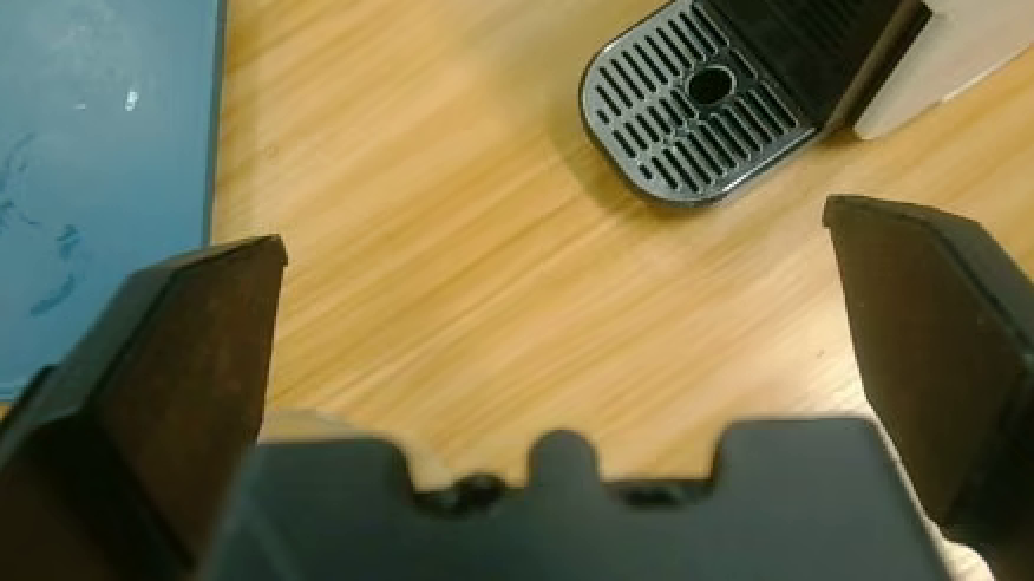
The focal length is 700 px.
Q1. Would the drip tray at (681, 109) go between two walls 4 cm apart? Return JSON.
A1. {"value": false}

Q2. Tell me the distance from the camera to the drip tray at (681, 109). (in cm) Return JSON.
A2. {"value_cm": 29.0}

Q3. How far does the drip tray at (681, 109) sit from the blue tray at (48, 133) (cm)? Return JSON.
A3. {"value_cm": 30.1}

